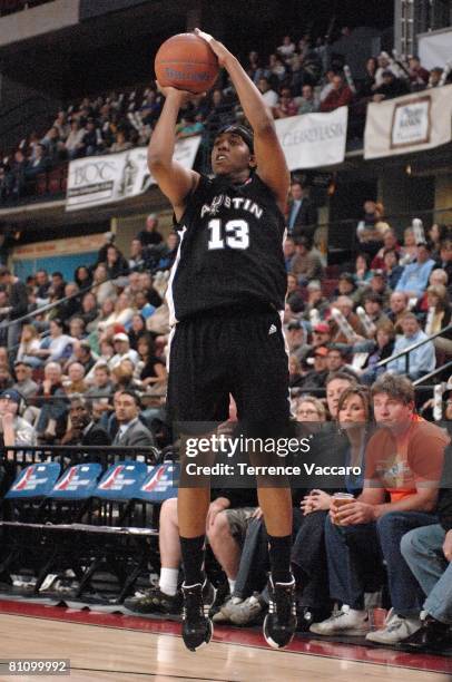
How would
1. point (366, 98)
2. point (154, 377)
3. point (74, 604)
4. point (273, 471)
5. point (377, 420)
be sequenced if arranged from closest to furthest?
1. point (273, 471)
2. point (377, 420)
3. point (74, 604)
4. point (154, 377)
5. point (366, 98)

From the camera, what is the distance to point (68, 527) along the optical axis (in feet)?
28.3

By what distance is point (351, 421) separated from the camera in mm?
6922

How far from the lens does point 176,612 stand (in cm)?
750

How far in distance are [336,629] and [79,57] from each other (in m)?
22.2

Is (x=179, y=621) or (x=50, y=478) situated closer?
(x=179, y=621)

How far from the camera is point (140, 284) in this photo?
1619cm

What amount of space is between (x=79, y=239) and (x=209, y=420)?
2128 cm

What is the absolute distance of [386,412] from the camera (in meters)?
6.48

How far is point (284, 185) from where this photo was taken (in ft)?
15.8

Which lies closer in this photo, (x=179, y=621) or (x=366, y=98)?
(x=179, y=621)

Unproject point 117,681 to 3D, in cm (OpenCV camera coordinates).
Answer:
(-47, 146, 487)

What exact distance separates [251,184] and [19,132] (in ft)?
74.0

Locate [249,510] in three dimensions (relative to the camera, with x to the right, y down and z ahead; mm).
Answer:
(159, 1125, 7512)

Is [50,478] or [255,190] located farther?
[50,478]

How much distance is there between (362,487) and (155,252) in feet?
37.4

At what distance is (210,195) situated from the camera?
15.7 feet

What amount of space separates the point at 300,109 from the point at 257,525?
38.0ft

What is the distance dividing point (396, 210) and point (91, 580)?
1241cm

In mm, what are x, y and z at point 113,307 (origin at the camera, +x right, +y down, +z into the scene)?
(-1677, -504, 16828)

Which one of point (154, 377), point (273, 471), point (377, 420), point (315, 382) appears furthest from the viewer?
point (154, 377)

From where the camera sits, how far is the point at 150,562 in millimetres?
8406

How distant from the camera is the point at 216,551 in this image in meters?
7.33
